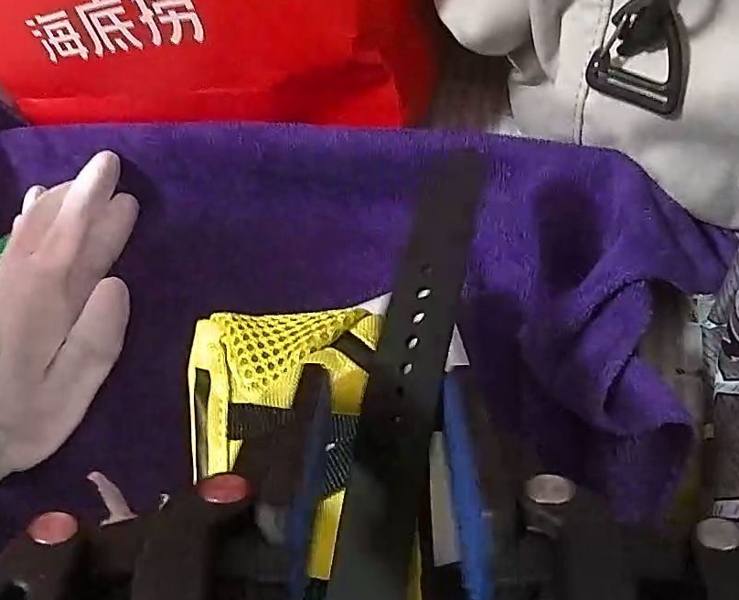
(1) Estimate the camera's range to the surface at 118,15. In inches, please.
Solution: about 7.2 in
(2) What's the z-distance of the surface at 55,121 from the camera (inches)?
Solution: about 10.2 in
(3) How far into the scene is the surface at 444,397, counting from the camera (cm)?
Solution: about 10.8 cm
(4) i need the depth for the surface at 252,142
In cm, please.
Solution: about 21.8 cm
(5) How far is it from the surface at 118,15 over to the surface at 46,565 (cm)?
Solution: about 19.9 cm
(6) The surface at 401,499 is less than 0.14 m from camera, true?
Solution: yes
